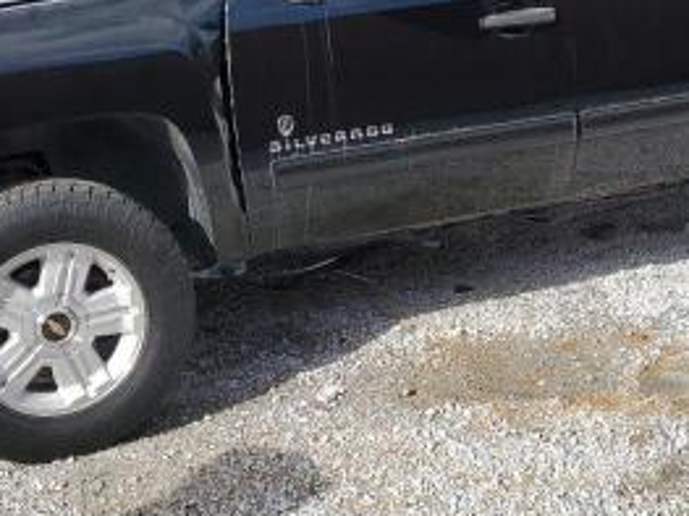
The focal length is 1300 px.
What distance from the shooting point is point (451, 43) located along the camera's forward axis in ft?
13.8

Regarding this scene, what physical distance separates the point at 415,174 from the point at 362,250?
1533mm

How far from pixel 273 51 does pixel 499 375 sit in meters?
1.33

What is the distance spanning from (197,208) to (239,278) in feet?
4.61

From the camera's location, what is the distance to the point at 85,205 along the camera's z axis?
3794 mm

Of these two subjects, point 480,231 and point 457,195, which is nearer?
point 457,195

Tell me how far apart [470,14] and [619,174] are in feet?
2.92

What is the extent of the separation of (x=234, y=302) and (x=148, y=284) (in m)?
1.37

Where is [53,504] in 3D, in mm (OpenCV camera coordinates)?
(-804, 676, 3748)

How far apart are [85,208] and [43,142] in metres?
0.33

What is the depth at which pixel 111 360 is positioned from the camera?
3976mm

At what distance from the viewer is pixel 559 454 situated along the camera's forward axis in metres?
3.83

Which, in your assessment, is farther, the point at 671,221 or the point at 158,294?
the point at 671,221

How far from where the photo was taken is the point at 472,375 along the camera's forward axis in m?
4.40

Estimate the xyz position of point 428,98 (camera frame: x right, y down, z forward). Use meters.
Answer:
(0.27, -0.52, 4.22)

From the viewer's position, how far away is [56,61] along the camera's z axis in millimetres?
3771

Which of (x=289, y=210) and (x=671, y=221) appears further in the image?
(x=671, y=221)

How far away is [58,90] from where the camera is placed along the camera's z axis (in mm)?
3783

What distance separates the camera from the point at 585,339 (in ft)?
15.3

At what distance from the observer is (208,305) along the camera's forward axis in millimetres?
5252

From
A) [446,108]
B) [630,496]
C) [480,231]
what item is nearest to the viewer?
[630,496]

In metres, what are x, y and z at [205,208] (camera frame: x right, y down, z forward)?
(-0.43, -0.16, 4.06)

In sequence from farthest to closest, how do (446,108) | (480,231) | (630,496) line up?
(480,231) > (446,108) > (630,496)
